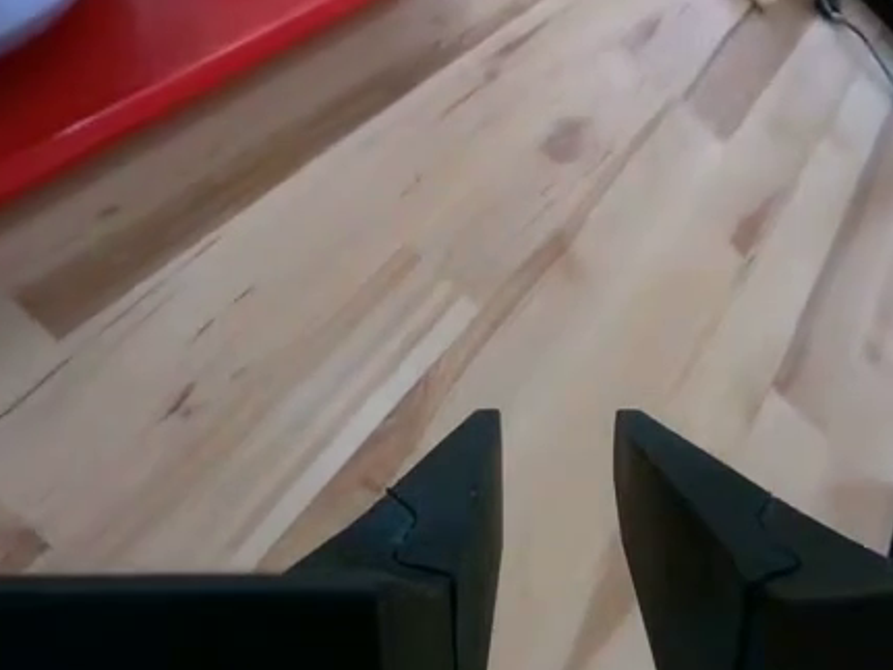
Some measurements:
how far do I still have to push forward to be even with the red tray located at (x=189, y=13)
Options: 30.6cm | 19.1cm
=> 19.1cm
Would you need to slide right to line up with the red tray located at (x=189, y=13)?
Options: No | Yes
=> No
